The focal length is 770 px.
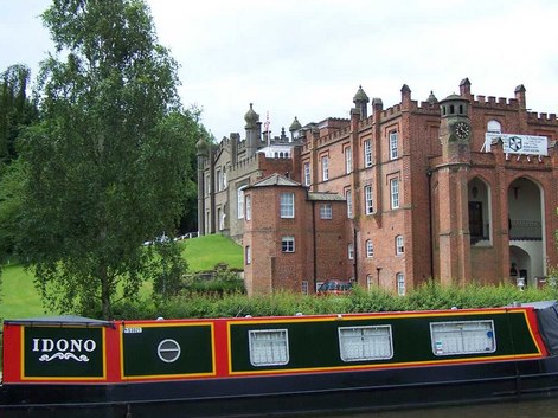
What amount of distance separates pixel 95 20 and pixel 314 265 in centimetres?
2744

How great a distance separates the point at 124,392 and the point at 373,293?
12320mm

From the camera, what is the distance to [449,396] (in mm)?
15941

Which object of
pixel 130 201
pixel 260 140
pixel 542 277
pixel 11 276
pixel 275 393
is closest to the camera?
pixel 275 393

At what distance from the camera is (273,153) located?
2464 inches

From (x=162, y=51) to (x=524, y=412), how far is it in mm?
15436

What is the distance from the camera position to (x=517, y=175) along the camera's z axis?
44.2 meters

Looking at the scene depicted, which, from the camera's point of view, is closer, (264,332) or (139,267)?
(264,332)

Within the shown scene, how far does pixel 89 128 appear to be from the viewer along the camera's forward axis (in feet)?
75.3

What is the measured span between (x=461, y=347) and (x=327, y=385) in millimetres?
3255

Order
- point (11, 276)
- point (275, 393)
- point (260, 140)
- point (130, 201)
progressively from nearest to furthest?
1. point (275, 393)
2. point (130, 201)
3. point (11, 276)
4. point (260, 140)

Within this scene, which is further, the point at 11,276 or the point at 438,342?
the point at 11,276

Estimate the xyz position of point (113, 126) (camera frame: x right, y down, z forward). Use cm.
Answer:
(-497, -249, 2313)

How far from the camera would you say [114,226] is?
22.5 metres

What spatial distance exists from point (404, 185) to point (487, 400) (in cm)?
2909

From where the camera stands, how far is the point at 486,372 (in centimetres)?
1633

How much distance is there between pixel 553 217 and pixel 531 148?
14.6ft

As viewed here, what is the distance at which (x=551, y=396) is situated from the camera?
54.4 feet

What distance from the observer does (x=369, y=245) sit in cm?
4824

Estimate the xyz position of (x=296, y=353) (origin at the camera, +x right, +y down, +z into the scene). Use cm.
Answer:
(36, 293, 1549)

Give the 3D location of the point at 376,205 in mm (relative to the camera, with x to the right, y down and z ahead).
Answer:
(6061, -221, 47672)

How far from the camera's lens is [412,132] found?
45345 mm
